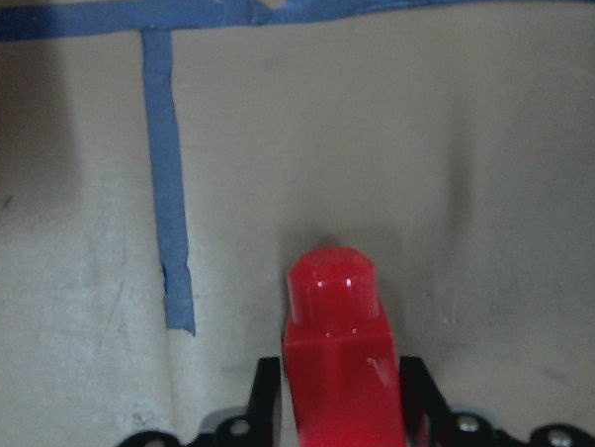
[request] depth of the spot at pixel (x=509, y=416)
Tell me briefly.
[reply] The z-distance from the camera to the spot at pixel (x=509, y=416) is 16.5 cm.
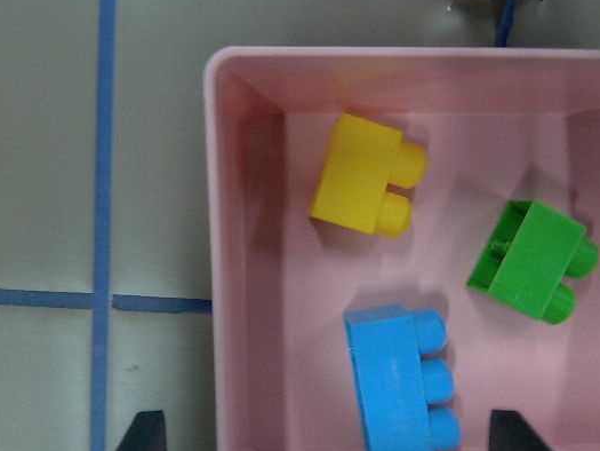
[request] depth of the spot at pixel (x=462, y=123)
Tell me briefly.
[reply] The z-distance from the camera to the spot at pixel (x=462, y=123) is 34.1 cm.
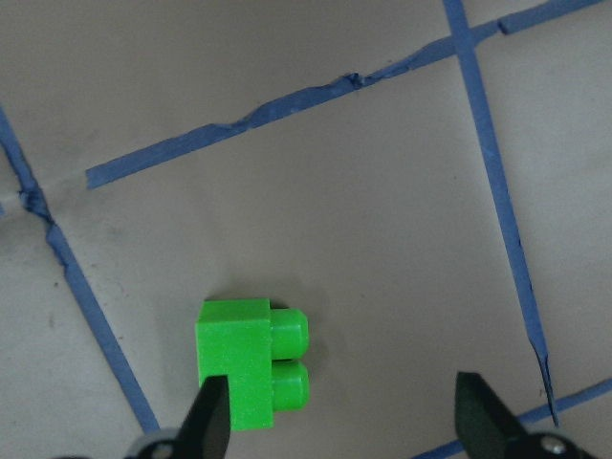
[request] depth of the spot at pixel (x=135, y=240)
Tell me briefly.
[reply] The z-distance from the camera to the spot at pixel (x=135, y=240) is 24.1 cm.
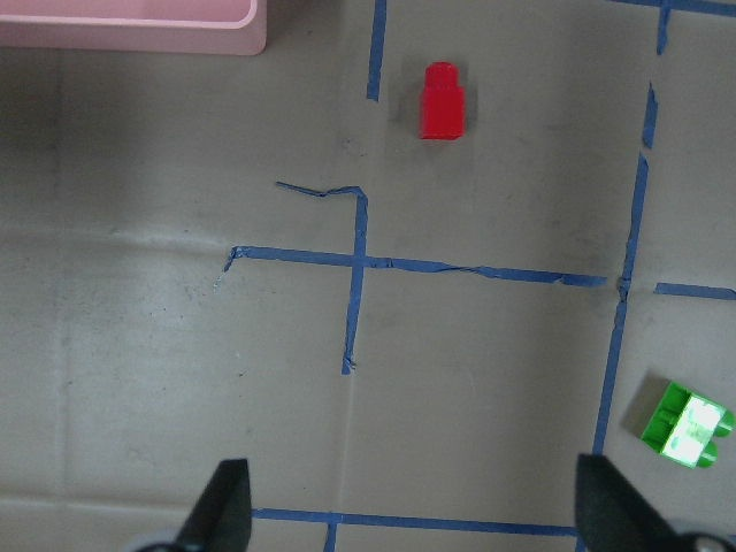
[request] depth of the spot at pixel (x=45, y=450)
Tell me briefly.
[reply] The z-distance from the camera to the spot at pixel (x=45, y=450) is 47.4 cm.
